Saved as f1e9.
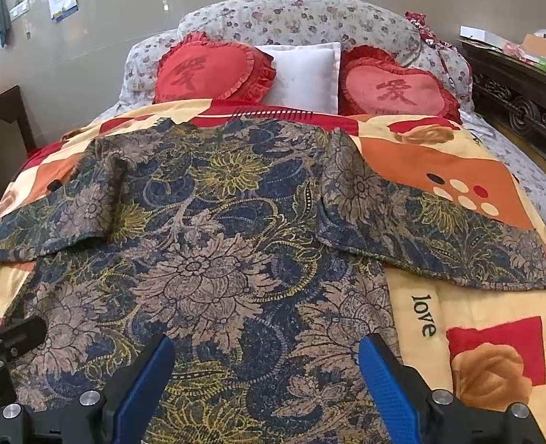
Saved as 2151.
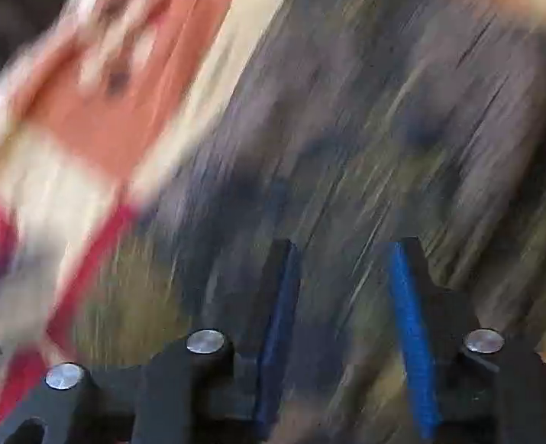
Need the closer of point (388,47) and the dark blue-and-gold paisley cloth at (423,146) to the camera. dark blue-and-gold paisley cloth at (423,146)
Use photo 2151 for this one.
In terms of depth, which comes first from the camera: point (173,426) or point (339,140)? point (173,426)
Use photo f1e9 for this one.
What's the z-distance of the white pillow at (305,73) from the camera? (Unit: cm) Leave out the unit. 82.9
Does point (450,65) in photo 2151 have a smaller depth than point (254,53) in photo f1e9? yes
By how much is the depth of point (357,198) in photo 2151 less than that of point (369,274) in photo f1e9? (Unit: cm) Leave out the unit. 6.0
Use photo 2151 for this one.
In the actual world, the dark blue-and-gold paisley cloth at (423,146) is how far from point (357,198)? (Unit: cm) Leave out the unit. 4.0
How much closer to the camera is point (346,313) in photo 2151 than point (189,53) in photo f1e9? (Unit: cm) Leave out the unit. 63.9
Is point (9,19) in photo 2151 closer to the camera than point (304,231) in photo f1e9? no
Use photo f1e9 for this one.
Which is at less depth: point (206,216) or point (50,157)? point (206,216)
